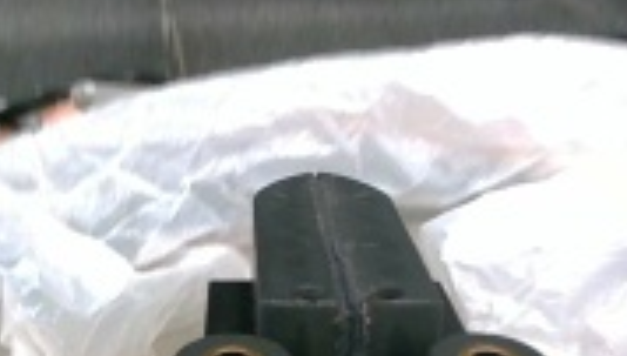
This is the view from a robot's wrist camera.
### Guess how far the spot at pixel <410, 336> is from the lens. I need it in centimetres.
Looks like 8.5 centimetres.

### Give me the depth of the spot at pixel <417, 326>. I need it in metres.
I'd say 0.085 metres.

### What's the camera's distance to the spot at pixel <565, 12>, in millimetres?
1757 millimetres from the camera.

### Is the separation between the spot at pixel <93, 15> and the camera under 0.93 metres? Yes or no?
no

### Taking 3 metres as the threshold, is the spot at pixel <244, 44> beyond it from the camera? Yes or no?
no

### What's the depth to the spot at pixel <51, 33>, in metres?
1.529 metres, roughly.

